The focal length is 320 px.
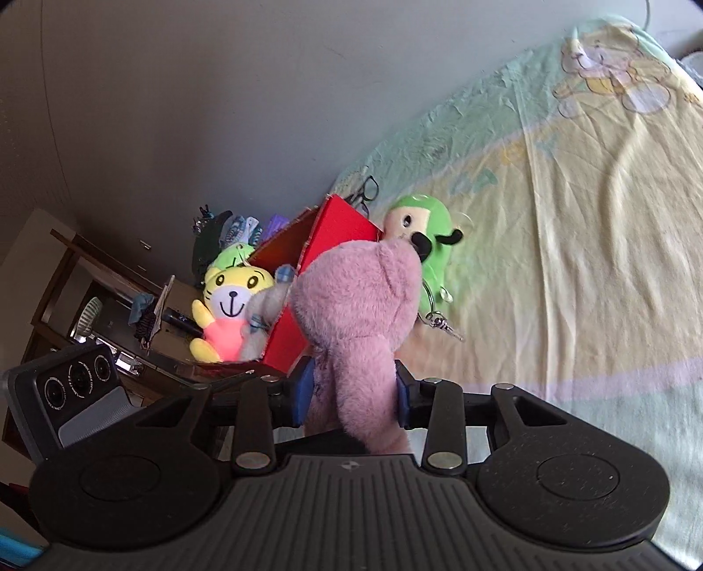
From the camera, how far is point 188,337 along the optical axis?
4.499ft

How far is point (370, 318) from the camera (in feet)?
0.452

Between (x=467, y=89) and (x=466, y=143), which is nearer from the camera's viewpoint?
(x=466, y=143)

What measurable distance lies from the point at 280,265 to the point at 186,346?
1137 mm

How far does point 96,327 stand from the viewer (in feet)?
10.880

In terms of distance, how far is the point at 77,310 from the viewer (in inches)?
122.66

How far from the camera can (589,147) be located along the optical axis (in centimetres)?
24.7

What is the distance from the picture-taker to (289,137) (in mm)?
801

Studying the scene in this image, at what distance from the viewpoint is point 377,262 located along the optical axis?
0.145 meters

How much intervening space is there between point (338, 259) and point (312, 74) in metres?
0.656

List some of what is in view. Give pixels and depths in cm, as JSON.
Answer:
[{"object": "red box", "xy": [338, 229], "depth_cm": 33.7}, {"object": "pink teddy bear", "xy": [360, 308], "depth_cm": 13.9}, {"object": "bed sheet", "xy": [593, 220], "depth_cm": 21.8}]

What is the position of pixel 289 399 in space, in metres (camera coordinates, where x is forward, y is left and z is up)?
(0.097, 0.019, -0.036)

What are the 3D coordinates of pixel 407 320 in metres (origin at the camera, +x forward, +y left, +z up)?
(0.143, -0.024, -0.016)

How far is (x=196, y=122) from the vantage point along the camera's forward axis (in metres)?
0.815

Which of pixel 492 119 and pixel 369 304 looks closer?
pixel 369 304

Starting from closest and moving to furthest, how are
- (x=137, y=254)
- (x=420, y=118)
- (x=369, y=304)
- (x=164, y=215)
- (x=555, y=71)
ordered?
1. (x=369, y=304)
2. (x=555, y=71)
3. (x=420, y=118)
4. (x=164, y=215)
5. (x=137, y=254)

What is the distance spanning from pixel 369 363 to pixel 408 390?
0.077 ft

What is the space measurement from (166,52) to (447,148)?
755 mm
